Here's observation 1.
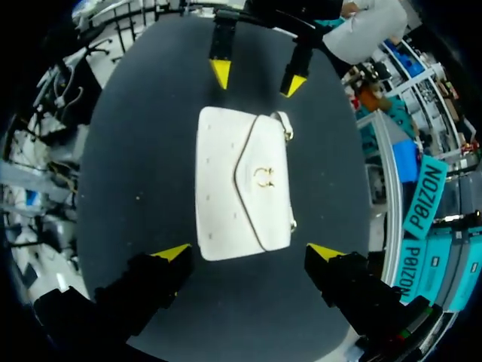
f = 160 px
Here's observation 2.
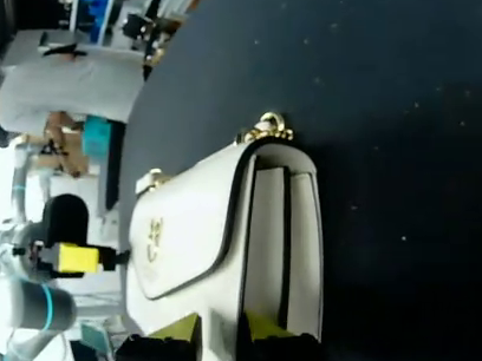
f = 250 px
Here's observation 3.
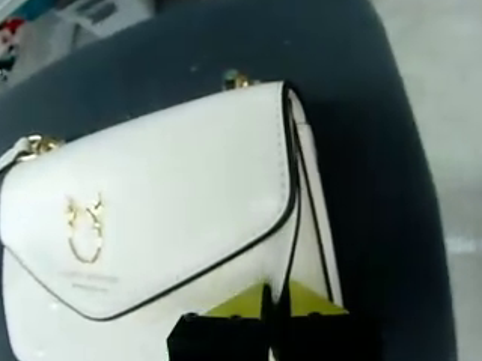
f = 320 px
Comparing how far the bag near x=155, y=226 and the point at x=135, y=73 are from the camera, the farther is the point at x=135, y=73.
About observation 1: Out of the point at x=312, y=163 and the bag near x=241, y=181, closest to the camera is the bag near x=241, y=181.
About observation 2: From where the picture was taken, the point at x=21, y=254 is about 230mm away.
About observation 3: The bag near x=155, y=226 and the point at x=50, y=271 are 93mm apart.
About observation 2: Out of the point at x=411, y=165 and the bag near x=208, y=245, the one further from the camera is the bag near x=208, y=245.
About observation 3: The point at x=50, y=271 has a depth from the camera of 170mm.
